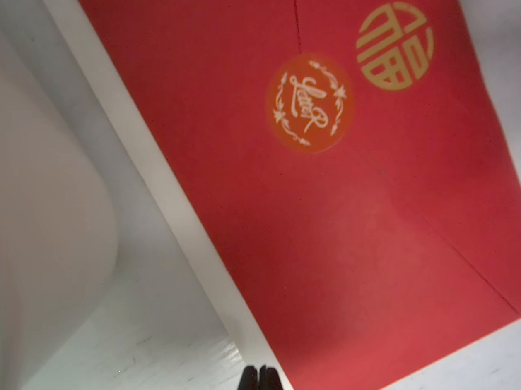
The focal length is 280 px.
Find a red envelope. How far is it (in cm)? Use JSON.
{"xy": [377, 240], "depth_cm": 10.8}
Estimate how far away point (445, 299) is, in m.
0.11
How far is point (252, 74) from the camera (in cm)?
9.7
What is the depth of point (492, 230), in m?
0.11
